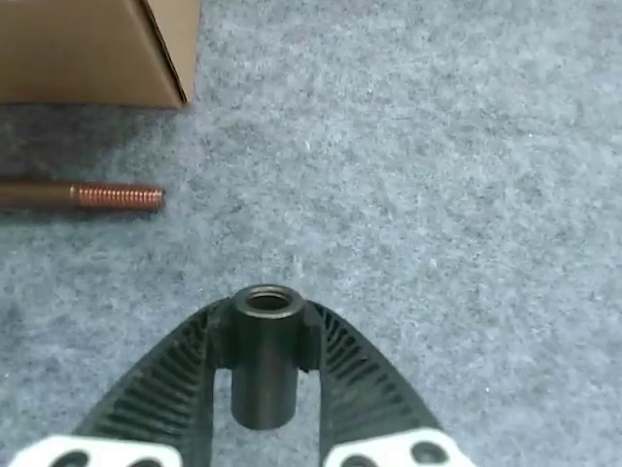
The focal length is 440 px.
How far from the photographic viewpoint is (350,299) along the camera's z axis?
0.15 meters

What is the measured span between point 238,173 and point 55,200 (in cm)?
6.0

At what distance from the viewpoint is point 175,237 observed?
0.15 metres

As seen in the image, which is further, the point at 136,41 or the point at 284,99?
the point at 284,99

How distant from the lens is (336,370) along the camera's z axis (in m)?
0.10

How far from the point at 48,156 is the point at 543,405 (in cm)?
18.9

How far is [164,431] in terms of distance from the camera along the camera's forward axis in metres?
0.08

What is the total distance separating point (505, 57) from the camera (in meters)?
0.17

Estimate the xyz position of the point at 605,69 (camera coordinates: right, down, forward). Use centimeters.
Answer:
(12.0, -6.2, 17.6)

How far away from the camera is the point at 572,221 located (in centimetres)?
16.0

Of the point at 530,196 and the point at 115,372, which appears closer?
the point at 115,372

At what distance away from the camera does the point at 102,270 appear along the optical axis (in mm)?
149

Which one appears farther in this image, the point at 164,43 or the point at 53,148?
the point at 53,148

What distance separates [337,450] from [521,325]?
10.1 centimetres

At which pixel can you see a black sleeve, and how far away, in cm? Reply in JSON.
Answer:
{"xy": [264, 351], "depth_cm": 10.9}

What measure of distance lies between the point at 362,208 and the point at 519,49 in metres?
0.09

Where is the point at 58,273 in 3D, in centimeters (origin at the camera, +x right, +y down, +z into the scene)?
(-8.2, 1.6, 14.8)

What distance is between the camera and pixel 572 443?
0.465ft
